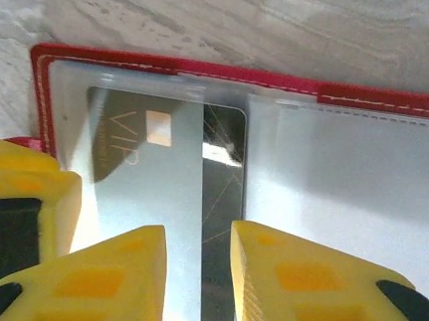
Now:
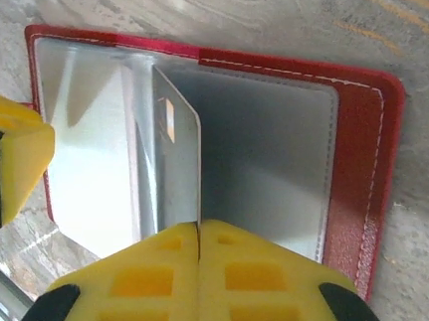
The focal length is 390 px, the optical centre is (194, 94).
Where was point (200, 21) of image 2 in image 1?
[309, 48]
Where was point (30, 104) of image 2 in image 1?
[32, 139]
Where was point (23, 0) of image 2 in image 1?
[21, 11]
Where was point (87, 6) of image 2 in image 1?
[130, 23]
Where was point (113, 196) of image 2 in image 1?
hidden
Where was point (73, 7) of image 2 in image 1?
[106, 23]
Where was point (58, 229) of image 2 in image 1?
hidden
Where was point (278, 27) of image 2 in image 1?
[422, 59]
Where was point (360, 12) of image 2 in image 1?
out of view
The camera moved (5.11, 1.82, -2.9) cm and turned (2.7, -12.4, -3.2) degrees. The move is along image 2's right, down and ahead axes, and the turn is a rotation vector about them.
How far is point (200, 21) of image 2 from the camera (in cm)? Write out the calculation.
Match in image 1: (309, 48)
Lens distortion: small
Without the rotation = (309, 48) rotated by (-2.7, 12.4, 3.2) degrees = (410, 73)
Disparity in x = 410 - 200 = 210 px
Pixels from centre = 410 - 194 = 216 px
Depth = (focal length * move right - pixels from centre * move ahead) / disparity = (390 * 5.11 - 216 * (-2.9)) / 210 = (1992.9 - (-626.4)) / 210 = 2619.3 / 210 = 12.5 cm
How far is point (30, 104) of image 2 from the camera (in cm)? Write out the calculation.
Match in image 1: (32, 139)
Lens distortion: small
Without the rotation = (32, 139) rotated by (-2.7, 12.4, 3.2) degrees = (121, 148)
Disparity in x = 121 - 30 = 91 px
Pixels from centre = 121 - 194 = -73 px
Depth = (focal length * move right - pixels from centre * move ahead) / disparity = (390 * 5.11 - (-73) * (-2.9)) / 91 = (1992.9 - 211.7) / 91 = 1781.2 / 91 = 19.6 cm
